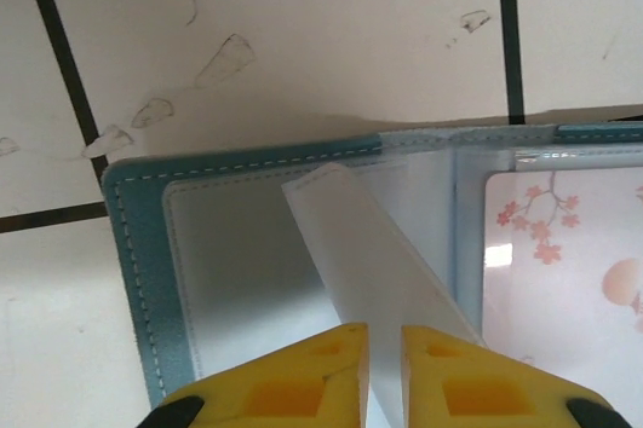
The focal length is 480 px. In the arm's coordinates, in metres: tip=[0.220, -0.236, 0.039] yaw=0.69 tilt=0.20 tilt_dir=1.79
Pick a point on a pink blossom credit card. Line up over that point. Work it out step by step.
Pink blossom credit card: pixel (610, 243)
Where the gripper would land: (379, 315)
Error right in the image ≈ 0.057 m
Error up in the image ≈ 0.010 m
Image right, in the arm's axes = (cos(yaw), sin(yaw)) = (cos(0.69), sin(0.69)) = (0.771, 0.637)
Image up, in the arm's axes = (-sin(yaw), cos(yaw)) = (-0.637, 0.771)
Move = error right * image right + error up * image up = 0.057 * (0.771, 0.637) + 0.010 * (-0.637, 0.771) = (0.038, 0.044) m
New position = tip + move = (0.220, -0.236) + (0.038, 0.044) = (0.258, -0.192) m
Length of the move = sqrt(0.038^2 + 0.044^2) = 0.058 m
Lined up before moving (within 0.02 m)? 0.058 >= 0.02, so no
